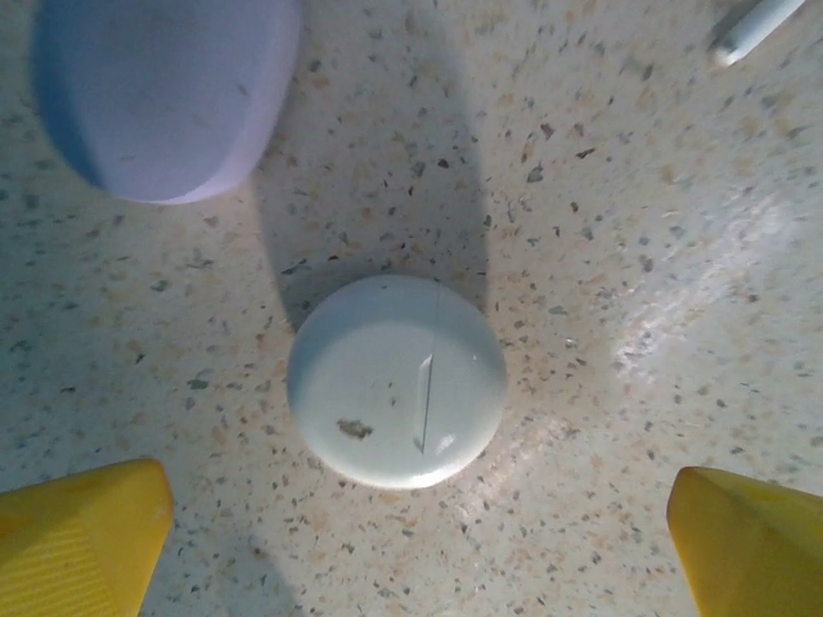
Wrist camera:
### To place the round white case at (395, 381) at the lilac case at (161, 91), which direction across the image would it travel, left or right?
left

### Given a maximum jaw aperture of 3 centimeters, is the round white case at (395, 381) too wide to be grasped between the jaws? True or false?
true

### If someone slid the round white case at (395, 381) over to the lilac case at (161, 91), would it travel up or down in the frame?
up

